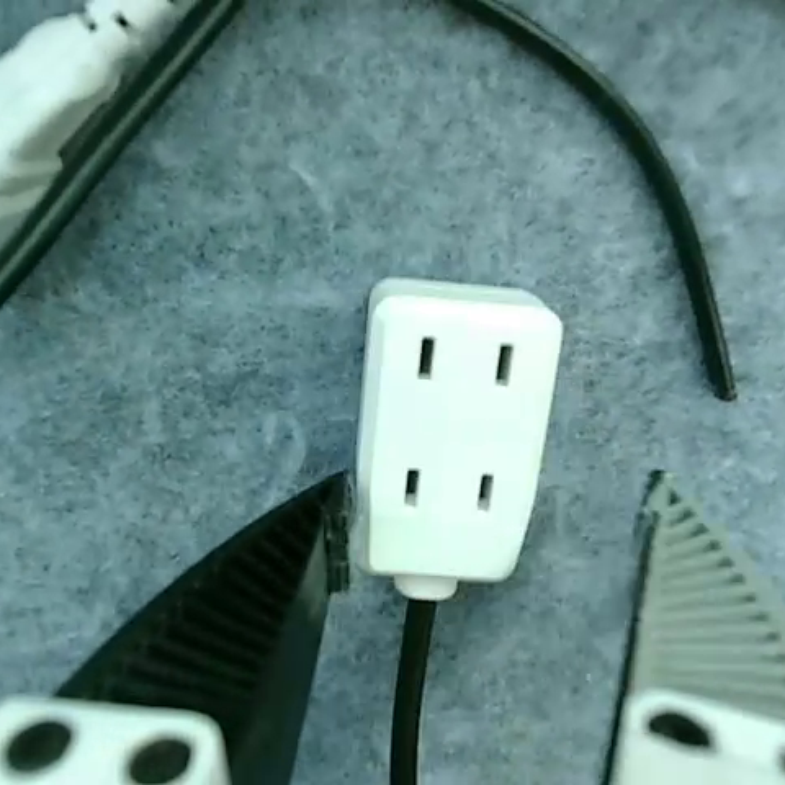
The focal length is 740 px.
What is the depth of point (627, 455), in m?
0.14
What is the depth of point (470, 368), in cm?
11.2
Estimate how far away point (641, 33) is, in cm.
11.5
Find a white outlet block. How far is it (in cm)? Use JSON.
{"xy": [458, 450], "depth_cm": 11.4}
